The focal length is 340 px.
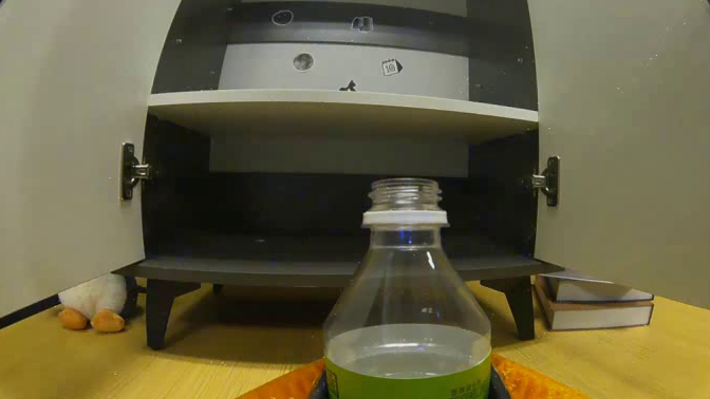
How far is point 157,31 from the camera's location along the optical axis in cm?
28.2

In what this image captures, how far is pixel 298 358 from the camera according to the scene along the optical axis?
0.39 m

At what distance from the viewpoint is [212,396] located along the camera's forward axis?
277 mm

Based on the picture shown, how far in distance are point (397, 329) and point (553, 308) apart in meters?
0.44

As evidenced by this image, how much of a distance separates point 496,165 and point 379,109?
0.749 ft

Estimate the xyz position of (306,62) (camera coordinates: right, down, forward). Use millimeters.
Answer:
(-98, -287, 580)

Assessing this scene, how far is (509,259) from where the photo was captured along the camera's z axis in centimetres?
37.0

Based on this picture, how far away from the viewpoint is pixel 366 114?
0.37 meters

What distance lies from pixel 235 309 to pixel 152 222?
0.790 feet

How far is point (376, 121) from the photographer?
418mm

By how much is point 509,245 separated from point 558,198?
12.8cm

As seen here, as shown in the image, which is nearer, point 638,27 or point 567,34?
point 638,27

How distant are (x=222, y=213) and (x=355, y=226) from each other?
0.24 meters

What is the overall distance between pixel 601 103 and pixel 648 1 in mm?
133

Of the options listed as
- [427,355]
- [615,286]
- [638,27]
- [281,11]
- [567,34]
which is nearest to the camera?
[427,355]

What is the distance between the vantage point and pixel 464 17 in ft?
1.94

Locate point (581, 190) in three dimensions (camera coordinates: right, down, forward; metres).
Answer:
(0.225, -0.012, 0.283)

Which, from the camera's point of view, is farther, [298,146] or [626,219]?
[298,146]

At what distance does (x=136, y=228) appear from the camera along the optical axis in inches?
12.15

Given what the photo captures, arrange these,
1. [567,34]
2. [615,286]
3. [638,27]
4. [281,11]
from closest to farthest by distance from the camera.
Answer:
[638,27]
[567,34]
[615,286]
[281,11]

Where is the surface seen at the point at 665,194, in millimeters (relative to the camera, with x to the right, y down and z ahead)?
(236, -6, 178)

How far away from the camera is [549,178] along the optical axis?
330mm

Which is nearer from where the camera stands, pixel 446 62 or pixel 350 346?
pixel 350 346
